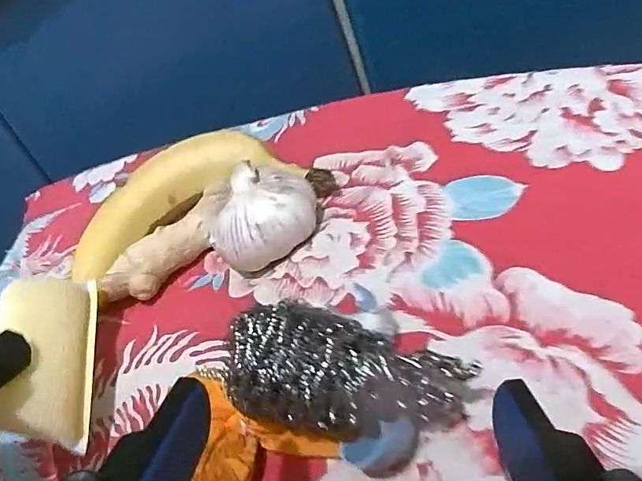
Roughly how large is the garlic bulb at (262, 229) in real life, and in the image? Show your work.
Physical span ≈ 5.1 cm
Endpoints: (246, 273), (284, 170)
Apparent span = √((284 − 246)² + (273 − 170)²) = 110 px
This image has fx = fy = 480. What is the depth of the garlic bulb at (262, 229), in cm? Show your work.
Depth = focal length × physical span ÷ apparent span = 480 × 5.1 ÷ 110 = 22.3 cm
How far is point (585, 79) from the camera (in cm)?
26.3
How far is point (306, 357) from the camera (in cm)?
13.9
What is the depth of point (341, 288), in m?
0.211
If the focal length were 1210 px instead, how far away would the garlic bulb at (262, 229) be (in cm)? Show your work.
Depth = focal length × physical span ÷ apparent span = 1210 × 5.1 ÷ 110 = 56.1 cm
